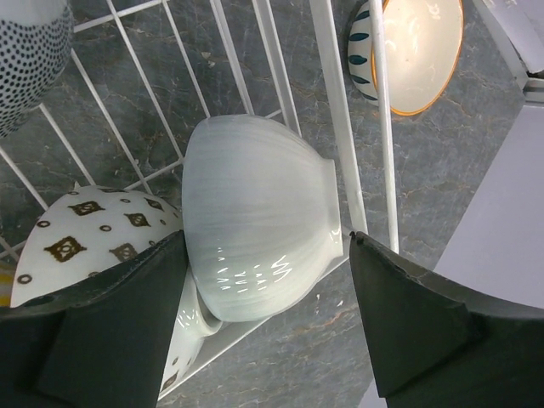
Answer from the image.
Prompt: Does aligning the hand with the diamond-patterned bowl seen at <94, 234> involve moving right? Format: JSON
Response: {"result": false}

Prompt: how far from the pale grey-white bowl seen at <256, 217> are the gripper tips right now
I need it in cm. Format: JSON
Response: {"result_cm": 1.5}

